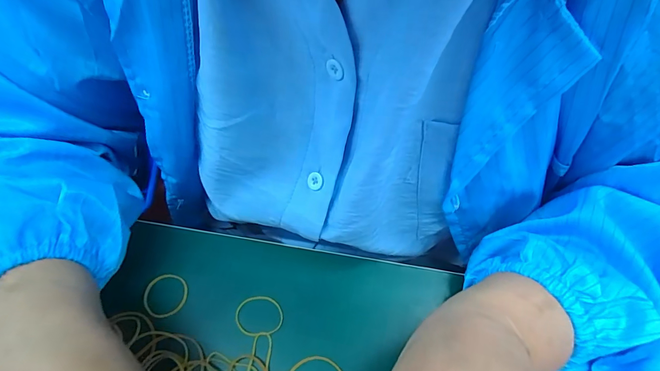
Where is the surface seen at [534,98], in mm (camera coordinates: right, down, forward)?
(99, -42, 171)

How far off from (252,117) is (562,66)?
16.9 cm

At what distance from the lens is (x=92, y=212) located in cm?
23.6

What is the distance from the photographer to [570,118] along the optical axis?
189 millimetres

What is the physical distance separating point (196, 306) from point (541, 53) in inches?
10.57

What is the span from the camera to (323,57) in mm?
205

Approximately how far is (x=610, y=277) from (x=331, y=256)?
0.18 meters

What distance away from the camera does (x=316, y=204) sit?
9.53 inches

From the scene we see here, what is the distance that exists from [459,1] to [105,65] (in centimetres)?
23.6

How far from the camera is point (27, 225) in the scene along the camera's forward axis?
8.51 inches

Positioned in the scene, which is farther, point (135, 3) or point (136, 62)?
point (136, 62)

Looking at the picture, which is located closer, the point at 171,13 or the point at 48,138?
the point at 171,13

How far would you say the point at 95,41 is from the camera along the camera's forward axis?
233 millimetres

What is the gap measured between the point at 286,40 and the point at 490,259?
0.605 ft

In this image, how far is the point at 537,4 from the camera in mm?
145

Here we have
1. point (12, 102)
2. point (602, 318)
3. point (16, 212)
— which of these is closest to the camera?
point (602, 318)

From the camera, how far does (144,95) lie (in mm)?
234

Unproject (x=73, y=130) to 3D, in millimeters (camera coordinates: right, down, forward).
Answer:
(-194, -42, 270)

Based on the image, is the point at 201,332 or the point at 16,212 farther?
the point at 201,332

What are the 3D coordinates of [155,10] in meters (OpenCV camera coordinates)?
(-0.093, -0.093, 0.190)

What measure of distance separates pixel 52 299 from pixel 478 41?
0.846ft

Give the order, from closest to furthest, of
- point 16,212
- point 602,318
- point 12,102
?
point 602,318 → point 16,212 → point 12,102

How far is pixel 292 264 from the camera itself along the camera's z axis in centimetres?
28.3
